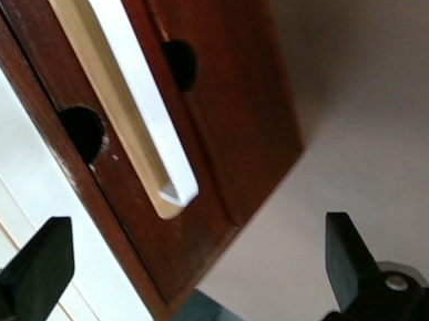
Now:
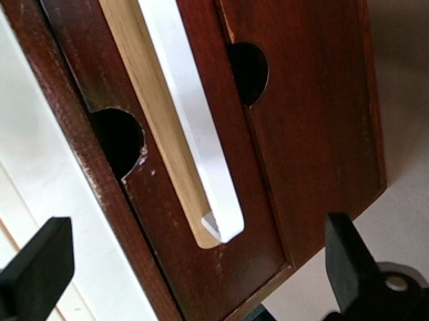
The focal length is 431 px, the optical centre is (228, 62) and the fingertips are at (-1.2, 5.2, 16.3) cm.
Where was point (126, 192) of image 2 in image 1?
[96, 177]
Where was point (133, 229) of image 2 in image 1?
[104, 209]
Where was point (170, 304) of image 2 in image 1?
[142, 273]
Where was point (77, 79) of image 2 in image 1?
[45, 84]
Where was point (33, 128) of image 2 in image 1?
[14, 130]
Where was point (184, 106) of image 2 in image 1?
[142, 97]
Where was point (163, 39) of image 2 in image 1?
[120, 43]
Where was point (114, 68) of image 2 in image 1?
[75, 71]
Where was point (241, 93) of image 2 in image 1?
[177, 82]
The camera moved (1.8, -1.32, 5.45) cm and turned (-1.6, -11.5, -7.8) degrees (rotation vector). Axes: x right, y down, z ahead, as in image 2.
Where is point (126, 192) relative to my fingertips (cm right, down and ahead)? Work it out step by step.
Same point in image 1: (96, 177)
Lens distortion: small
With the camera's turn undone = (96, 177) rotated by (1.6, 11.5, 7.8) degrees = (174, 147)
Disparity in x = 174 - 126 = 48 px
Pixels from centre = 174 - 228 = -54 px
Depth = (focal length * move right - pixels from centre * move ahead) / disparity = (431 * 1.8 - (-54) * 5.45) / 48 = (775.8 - (-294.3)) / 48 = 1070.1 / 48 = 22.3 cm
Right of the camera = (x - centre x) * depth / focal length = (126 - 228) * 22.3 / 431 = -5.3 cm
Down from the camera = (y - centre y) * depth / focal length = (192 - 62) * 22.3 / 431 = 6.7 cm
From the fingertips = (right, down, depth) - fingertips = (-5.3, 6.7, 22.3) - (-1.2, 5.2, 16.3) = (-4.1, 1.5, 6.0) cm
Between the fingers? no
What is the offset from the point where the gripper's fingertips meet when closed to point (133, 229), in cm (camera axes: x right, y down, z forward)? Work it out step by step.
Same point in image 1: (104, 209)
Lens distortion: small
With the camera's turn undone = (104, 209) rotated by (1.6, 11.5, 7.8) degrees = (177, 179)
Disparity in y = 179 - 229 = -50 px
Pixels from centre = 179 - 62 = 117 px
Depth = (focal length * move down - pixels from centre * move ahead) / disparity = (431 * (-1.32) - 117 * 5.45) / (-50) = (-568.92 - 637.65) / (-50) = -1206.57 / (-50) = 24.1 cm
Right of the camera = (x - centre x) * depth / focal length = (133 - 228) * 24.1 / 431 = -5.3 cm
Down from the camera = (y - centre y) * depth / focal length = (229 - 62) * 24.1 / 431 = 9.3 cm
From the fingertips = (right, down, depth) - fingertips = (-5.3, 9.3, 24.1) - (-1.2, 5.2, 16.3) = (-4.1, 4.1, 7.8) cm
Between the fingers? no
